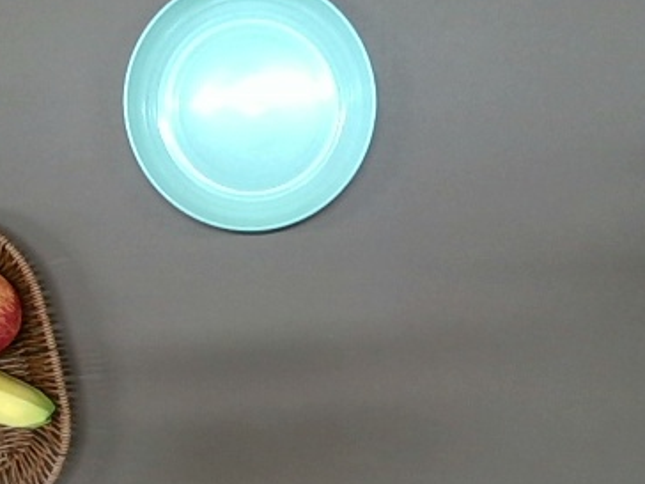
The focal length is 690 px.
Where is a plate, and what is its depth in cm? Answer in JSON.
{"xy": [247, 82], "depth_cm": 55.1}
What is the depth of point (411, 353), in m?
0.576
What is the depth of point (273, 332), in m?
0.579
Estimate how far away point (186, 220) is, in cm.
57.2
